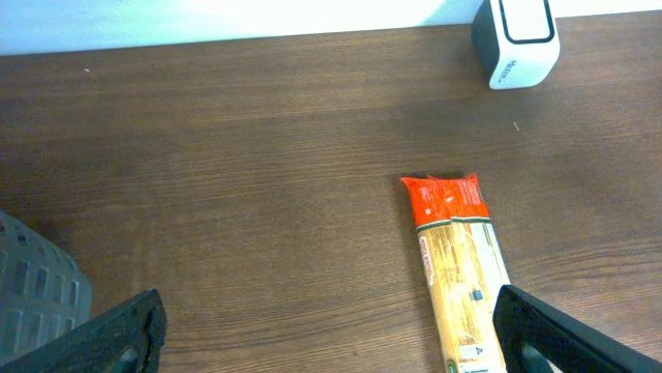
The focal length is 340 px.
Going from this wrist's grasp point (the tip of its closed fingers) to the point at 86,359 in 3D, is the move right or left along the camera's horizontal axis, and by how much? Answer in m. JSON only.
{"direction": "left", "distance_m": 0.049}

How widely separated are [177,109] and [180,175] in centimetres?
9.9

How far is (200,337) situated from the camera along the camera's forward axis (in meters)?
0.327

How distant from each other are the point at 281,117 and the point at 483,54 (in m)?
0.306

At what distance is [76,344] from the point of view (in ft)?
0.213

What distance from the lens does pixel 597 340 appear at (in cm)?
6.6

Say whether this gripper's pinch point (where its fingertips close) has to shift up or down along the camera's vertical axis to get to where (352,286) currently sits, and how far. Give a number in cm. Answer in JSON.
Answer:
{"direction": "down", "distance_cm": 7.1}

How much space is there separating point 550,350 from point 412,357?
0.966 ft

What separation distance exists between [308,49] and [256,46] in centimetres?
7.8

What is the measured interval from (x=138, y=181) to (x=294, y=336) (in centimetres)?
25.2

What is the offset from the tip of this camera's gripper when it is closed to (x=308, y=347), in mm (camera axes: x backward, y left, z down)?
(-234, 23, 124)

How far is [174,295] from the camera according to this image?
34.2 cm

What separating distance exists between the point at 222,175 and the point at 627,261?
48.8 centimetres

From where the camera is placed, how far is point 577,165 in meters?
0.444

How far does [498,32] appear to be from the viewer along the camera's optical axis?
442 mm

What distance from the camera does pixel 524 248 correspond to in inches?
15.31

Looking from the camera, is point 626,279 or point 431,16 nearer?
point 626,279

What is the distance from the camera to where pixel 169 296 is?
34.1cm

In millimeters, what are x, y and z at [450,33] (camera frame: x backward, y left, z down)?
(-533, -188, -245)

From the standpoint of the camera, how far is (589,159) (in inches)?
17.68

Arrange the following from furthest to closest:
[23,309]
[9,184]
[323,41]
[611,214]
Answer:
1. [323,41]
2. [611,214]
3. [9,184]
4. [23,309]

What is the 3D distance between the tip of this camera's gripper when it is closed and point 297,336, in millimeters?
266

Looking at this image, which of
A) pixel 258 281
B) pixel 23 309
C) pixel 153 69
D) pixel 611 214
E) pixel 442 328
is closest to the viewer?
pixel 23 309

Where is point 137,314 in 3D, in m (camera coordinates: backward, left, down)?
(-0.083, 0.049, 0.032)

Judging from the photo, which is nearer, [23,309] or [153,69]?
[23,309]

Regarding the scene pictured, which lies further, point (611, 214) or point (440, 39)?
point (440, 39)

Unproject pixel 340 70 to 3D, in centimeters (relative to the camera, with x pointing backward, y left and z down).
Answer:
(-48.5, -1.2, -16.8)
